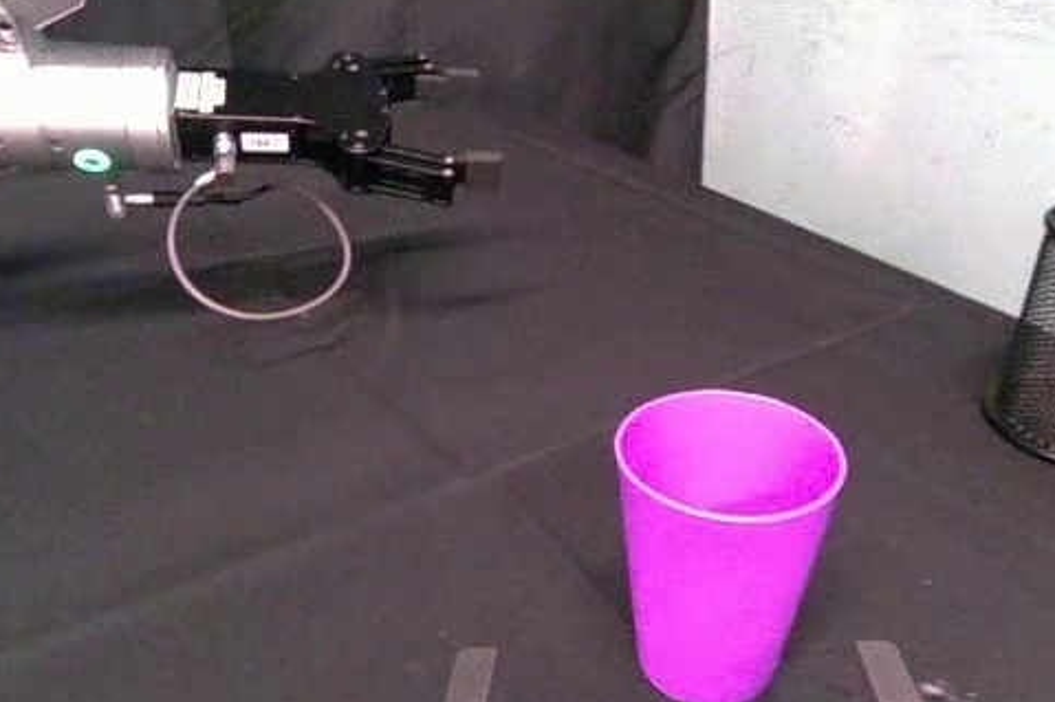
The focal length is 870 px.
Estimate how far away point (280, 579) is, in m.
0.30
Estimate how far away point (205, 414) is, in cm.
39.4
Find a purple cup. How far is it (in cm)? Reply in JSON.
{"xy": [734, 476], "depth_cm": 27.7}
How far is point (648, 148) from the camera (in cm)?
106.3
